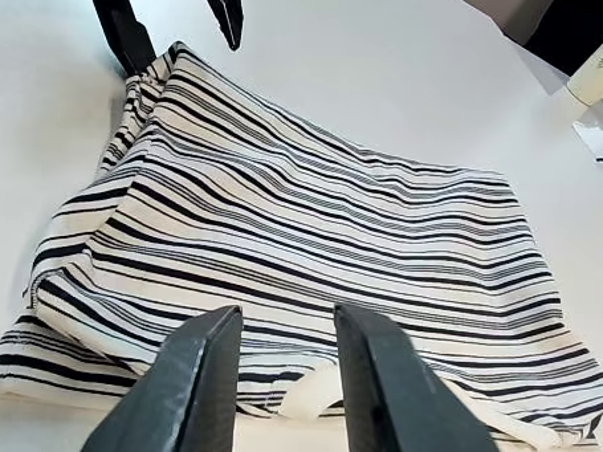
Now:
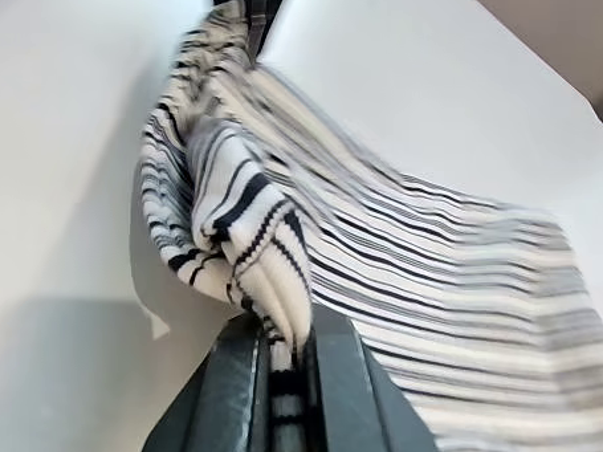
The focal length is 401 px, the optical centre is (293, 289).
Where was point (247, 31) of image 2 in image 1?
moved
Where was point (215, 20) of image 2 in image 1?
moved
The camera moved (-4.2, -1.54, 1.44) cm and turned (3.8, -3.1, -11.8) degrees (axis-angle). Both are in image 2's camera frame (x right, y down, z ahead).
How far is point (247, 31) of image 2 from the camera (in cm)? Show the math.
Match in image 1: it moved, so can't triangulate
Depth ≈ 18.6 cm
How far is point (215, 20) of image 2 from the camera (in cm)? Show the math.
Match in image 1: it moved, so can't triangulate
Depth ≈ 18.6 cm
